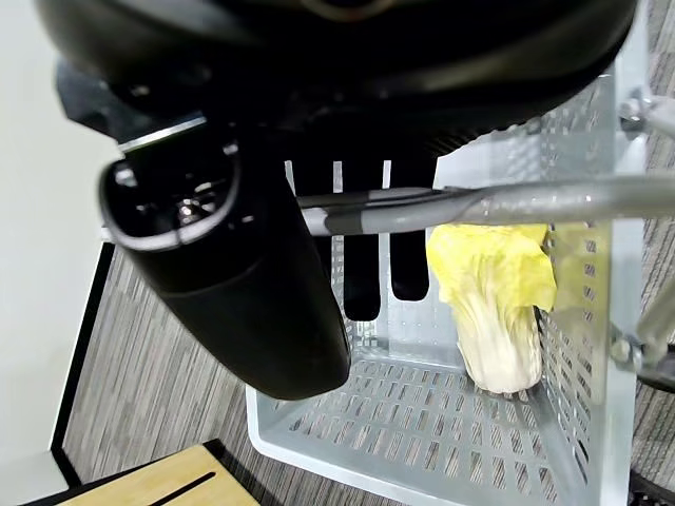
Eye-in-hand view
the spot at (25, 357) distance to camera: 120 cm
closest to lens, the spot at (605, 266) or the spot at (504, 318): the spot at (605, 266)
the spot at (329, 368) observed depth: 9 cm
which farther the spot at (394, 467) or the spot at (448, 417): the spot at (448, 417)
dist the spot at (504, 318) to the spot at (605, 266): 15 cm
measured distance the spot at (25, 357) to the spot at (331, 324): 166 cm
